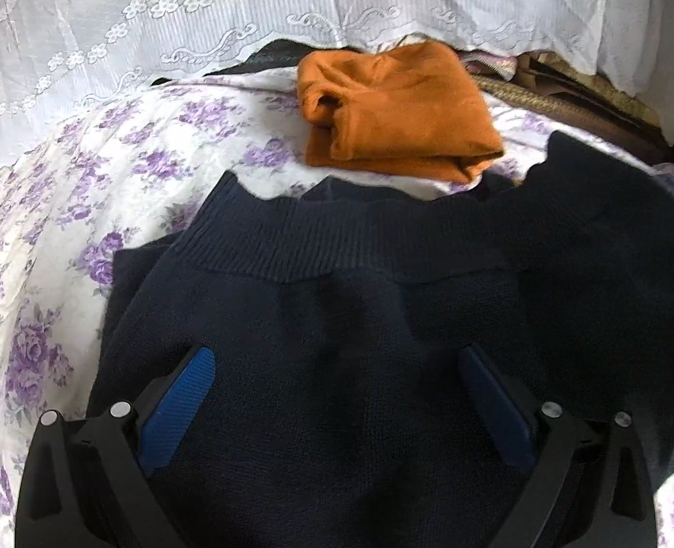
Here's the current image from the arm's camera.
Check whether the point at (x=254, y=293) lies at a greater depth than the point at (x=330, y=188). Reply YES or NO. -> NO
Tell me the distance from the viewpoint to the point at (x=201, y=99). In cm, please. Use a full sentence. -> From the viewpoint of this photo, the point at (x=201, y=99) is 28.3 cm away.
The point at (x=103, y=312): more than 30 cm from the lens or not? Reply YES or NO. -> NO
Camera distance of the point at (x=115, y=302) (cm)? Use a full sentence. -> Seen from the camera, the point at (x=115, y=302) lies at a depth of 13.1 cm.
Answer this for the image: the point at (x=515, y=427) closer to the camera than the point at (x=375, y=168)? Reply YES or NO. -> YES
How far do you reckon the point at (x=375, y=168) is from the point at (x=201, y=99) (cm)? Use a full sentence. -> A straight line from the point at (x=375, y=168) to the point at (x=201, y=99) would be 24.1 cm long.
